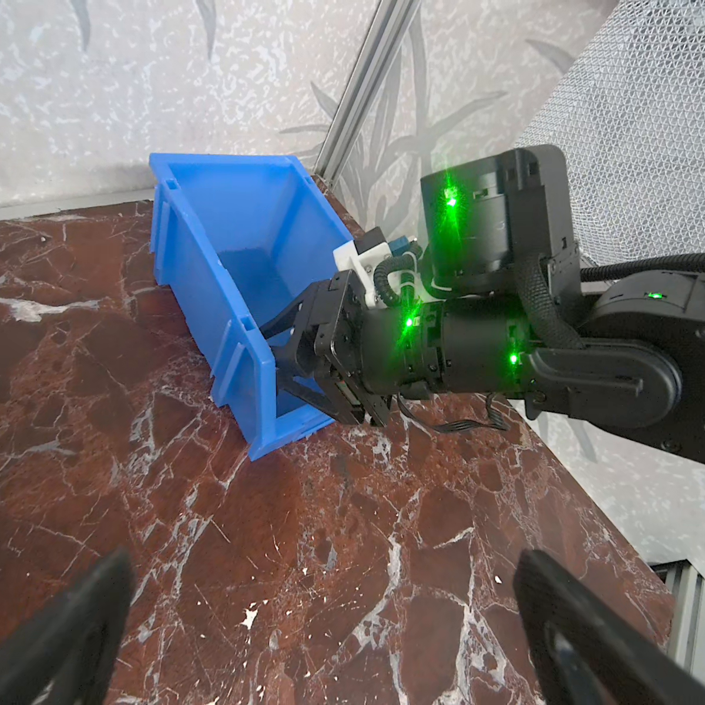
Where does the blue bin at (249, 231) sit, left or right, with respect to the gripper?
left
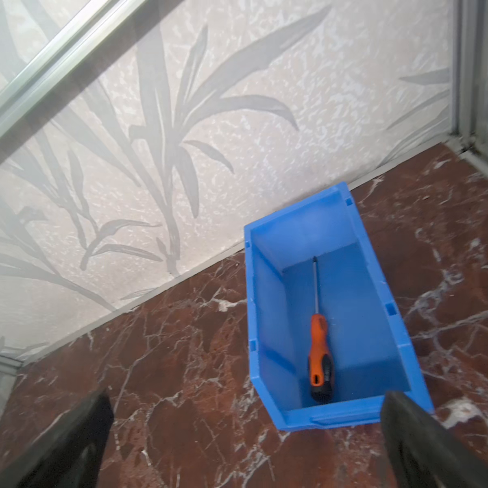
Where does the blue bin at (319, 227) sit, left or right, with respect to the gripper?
right
